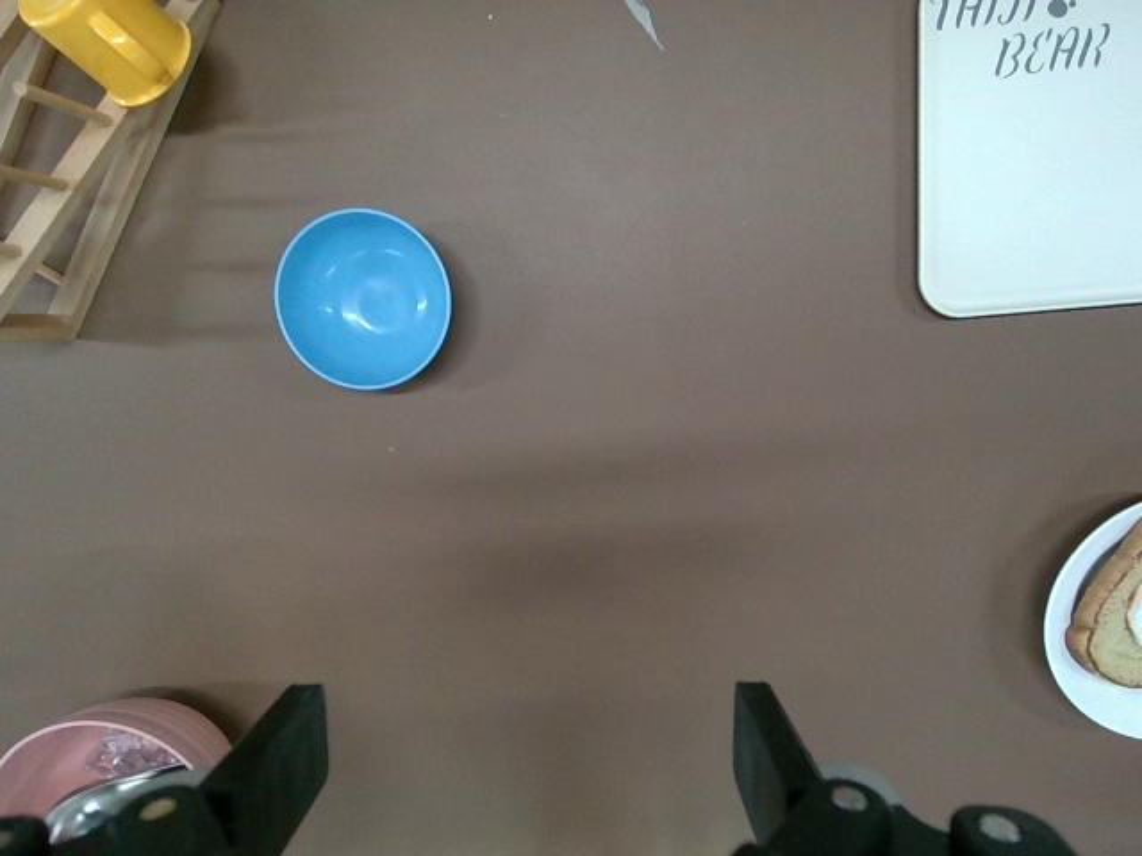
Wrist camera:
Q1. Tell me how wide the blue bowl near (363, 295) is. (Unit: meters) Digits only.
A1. 0.132

